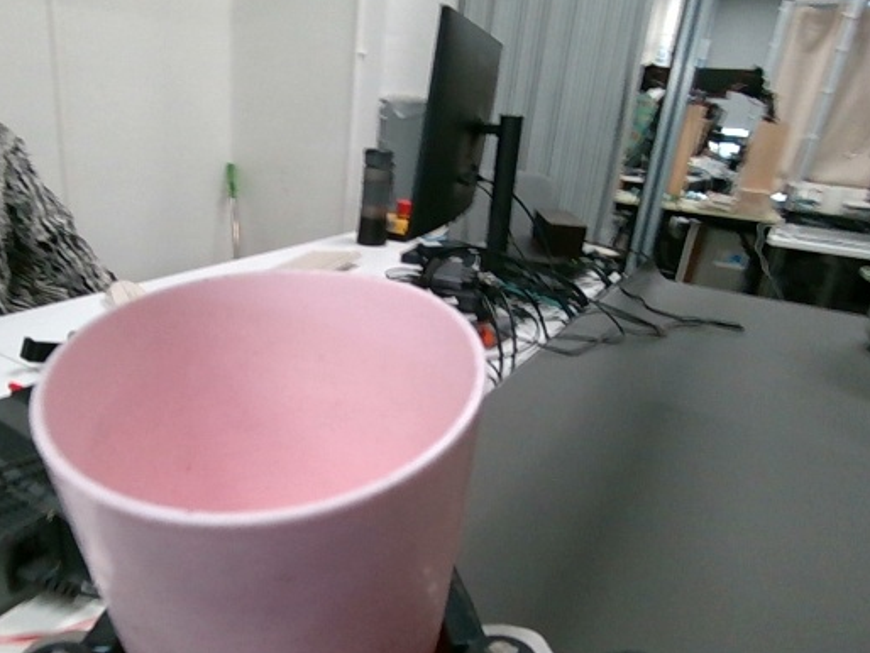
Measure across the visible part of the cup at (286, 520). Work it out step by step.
Actual size ≈ 5.4 cm
Edge pixels: (70, 520), (461, 520)
Apparent size = 461 - 70 = 391 px
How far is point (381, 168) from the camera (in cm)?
159.2
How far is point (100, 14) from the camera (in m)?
2.10
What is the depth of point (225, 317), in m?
0.13
